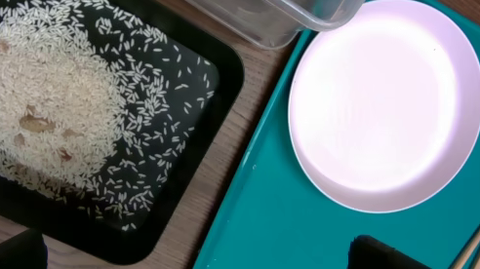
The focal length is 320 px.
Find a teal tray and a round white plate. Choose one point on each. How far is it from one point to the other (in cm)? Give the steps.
Teal tray: pixel (270, 265), depth ≈ 30.1 cm
Round white plate: pixel (387, 95), depth ≈ 29.2 cm
Offset in the image plane ≈ 19.4 cm
Depth offset = 30.1 - 29.2 = 0.9 cm
Straight-line distance = sqrt(offset in the image plane^2 + depth offset^2) = sqrt(19.4^2 + 0.9^2) = 19.4 cm
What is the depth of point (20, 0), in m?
0.244
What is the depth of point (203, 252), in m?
0.284
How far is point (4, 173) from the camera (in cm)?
25.7
